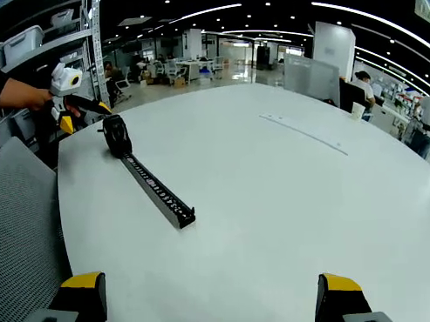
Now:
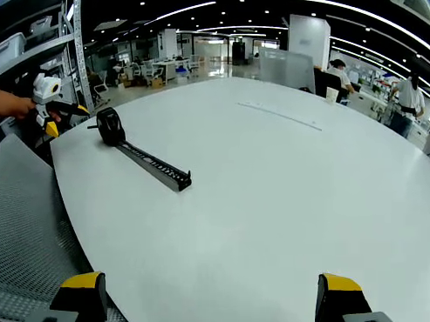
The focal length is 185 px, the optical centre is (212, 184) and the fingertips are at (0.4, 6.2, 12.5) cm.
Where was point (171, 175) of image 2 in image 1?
[173, 207]
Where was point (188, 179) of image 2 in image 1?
[192, 215]
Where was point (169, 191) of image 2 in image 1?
[169, 226]
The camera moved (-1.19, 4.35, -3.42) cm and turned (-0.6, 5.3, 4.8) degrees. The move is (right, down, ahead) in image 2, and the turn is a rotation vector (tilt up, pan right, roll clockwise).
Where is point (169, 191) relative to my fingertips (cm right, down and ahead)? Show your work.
In image 1: (169, 226)
Lens distortion: small
Corrected for the turn = (169, 226) rotated by (0.6, -5.3, -4.8) degrees = (154, 229)
Disparity in y = 229 - 191 = 38 px
Pixels from centre = 229 - 184 = 45 px
Depth = (focal length × move down - pixels from centre × move ahead) / disparity = (185 × 4.35 - 45 × (-3.42)) / 38 = (804.75 - (-153.9)) / 38 = 958.65 / 38 = 25.2 cm
Right of the camera ≈ -6.0 cm
Down from the camera ≈ 1.0 cm
From the fingertips = (right, down, depth) - fingertips = (-6.0, 1.0, 25.2) - (0.4, 6.2, 12.5) = (-6.4, -5.2, 12.7) cm
Between the fingers? no
